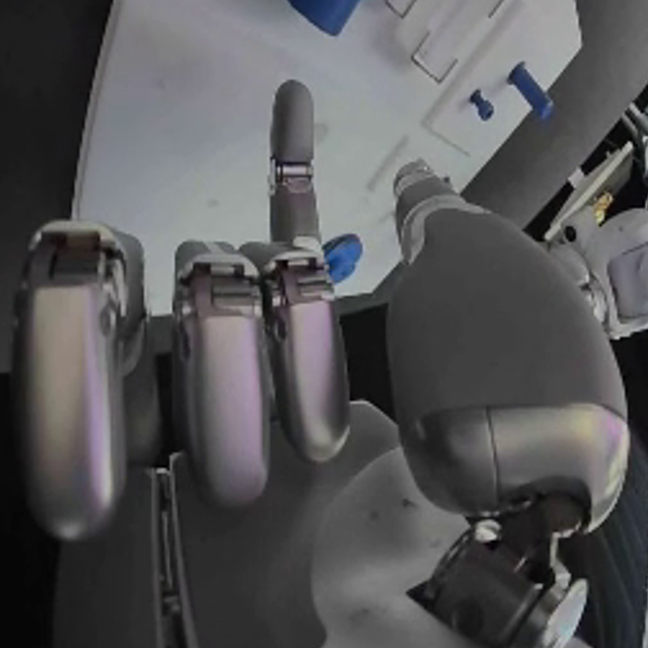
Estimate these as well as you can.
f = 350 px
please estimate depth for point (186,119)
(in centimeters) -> ~15.4 cm
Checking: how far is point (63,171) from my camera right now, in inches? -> ~5.9 in
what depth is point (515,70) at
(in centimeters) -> ~22.4 cm
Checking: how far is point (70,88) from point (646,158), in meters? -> ~1.596 m
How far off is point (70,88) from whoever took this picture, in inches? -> ~4.7 in
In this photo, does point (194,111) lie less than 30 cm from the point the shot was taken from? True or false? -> true
